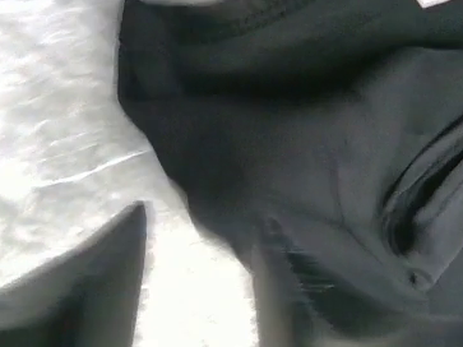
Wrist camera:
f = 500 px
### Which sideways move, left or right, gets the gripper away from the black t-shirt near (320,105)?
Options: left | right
left

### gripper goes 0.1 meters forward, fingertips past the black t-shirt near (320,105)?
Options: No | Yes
Yes

